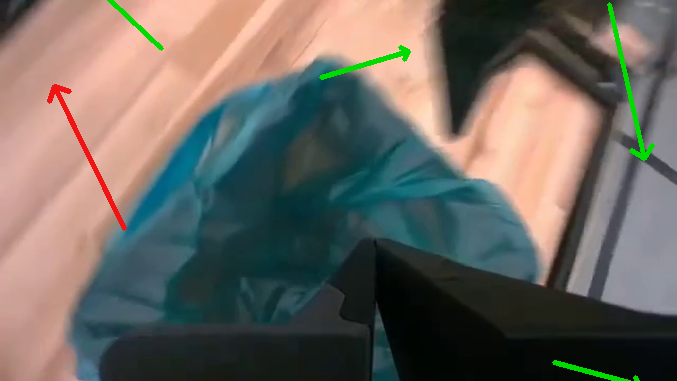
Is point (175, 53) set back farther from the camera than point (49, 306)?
Yes.

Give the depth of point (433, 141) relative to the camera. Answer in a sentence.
Relative to the camera, point (433, 141) sits at a depth of 49.3 cm.

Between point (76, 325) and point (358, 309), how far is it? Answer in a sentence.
The distance separating point (358, 309) and point (76, 325) is roughly 40.1 cm.

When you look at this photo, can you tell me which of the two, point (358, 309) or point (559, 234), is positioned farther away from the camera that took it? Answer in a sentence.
Seen from the camera, of point (358, 309) and point (559, 234) the further one is point (559, 234).

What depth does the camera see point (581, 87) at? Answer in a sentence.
Point (581, 87) has a depth from the camera of 58.5 cm.

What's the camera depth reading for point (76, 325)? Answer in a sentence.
The depth of point (76, 325) is 34.0 cm.

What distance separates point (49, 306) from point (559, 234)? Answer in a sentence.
Between point (49, 306) and point (559, 234), the distance is 65.5 cm.

